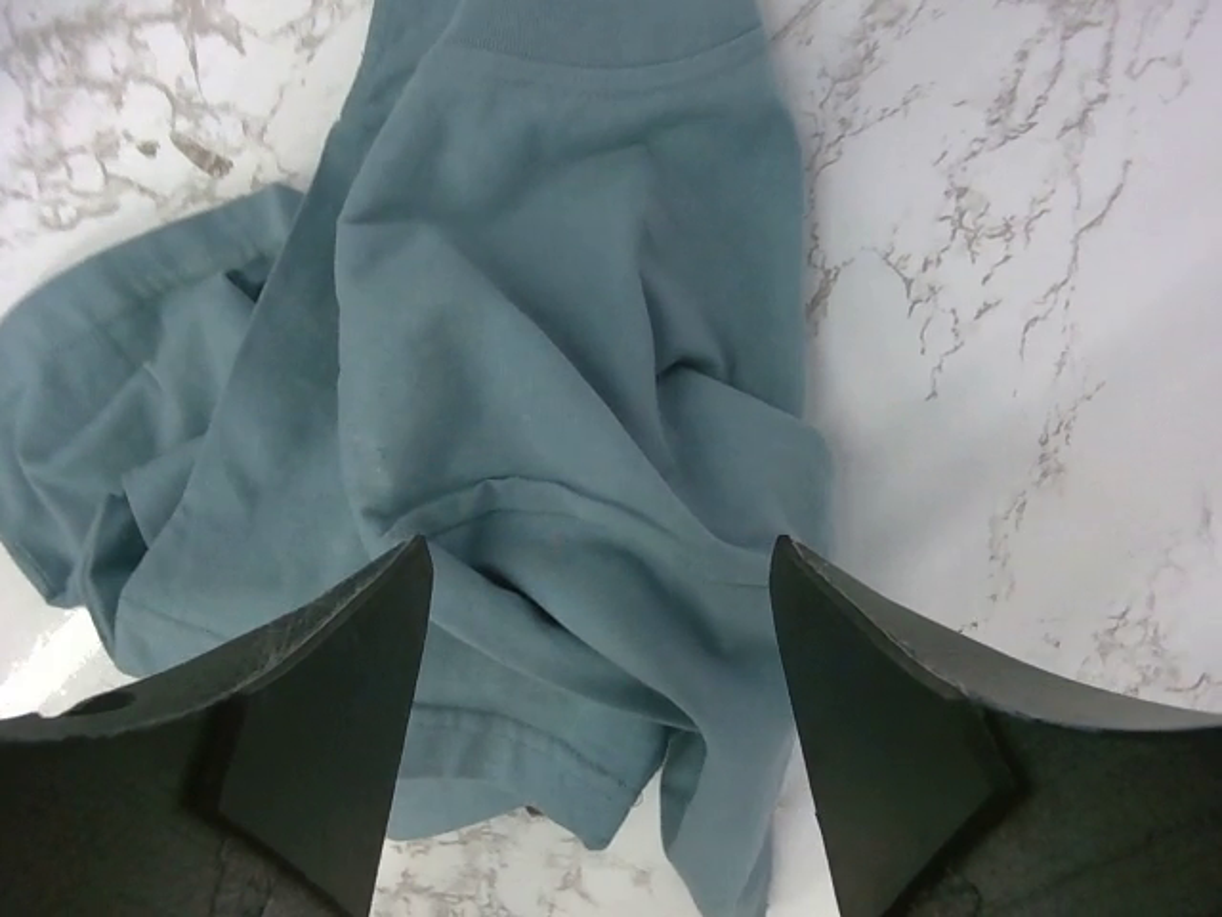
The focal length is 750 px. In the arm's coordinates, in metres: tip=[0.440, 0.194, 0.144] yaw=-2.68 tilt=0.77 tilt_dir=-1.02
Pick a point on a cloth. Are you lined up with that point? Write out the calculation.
Cloth: at (510, 344)
Where the gripper would land if it went straight down: (618, 515)
Error right in the picture ≈ -0.029 m
Error up in the picture ≈ 0.047 m
Picture right, in the arm's axes = (cos(yaw), sin(yaw)) = (cos(-2.68), sin(-2.68)) = (-0.895, -0.445)
Picture up, in the arm's axes = (-sin(yaw), cos(yaw)) = (0.445, -0.895)
Move = error right * picture right + error up * picture up = -0.029 * (-0.895, -0.445) + 0.047 * (0.445, -0.895) = (0.047, -0.029) m
Target = tip + move = (0.440, 0.194) + (0.047, -0.029) = (0.487, 0.165) m
Length of the move = sqrt(0.047^2 + (-0.029)^2) = 0.055 m
Lined up (within 0.02 m)? 0.055 >= 0.02, so no
